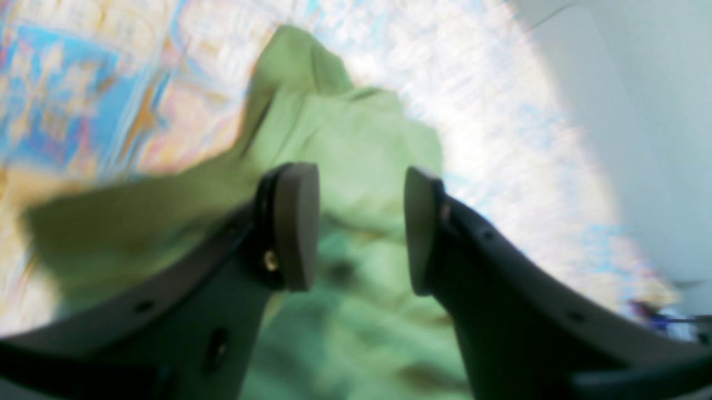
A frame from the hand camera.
[INFO] viewer distance to the point at [512, 326]: 6.2 centimeters.
[INFO] the point at [470, 72] depth from viewpoint: 37.6 centimeters.
[INFO] lens-to-point at [429, 150] distance: 31.2 centimeters.
